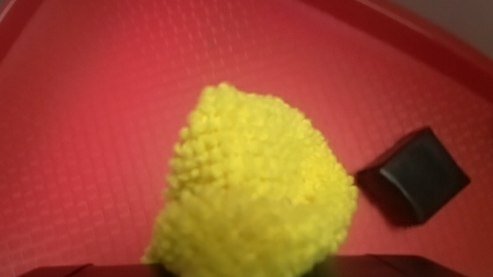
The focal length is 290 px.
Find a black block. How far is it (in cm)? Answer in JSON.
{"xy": [414, 175], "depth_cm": 17.3}
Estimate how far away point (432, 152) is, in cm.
17.5
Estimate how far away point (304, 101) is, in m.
0.20
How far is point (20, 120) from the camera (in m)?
0.19
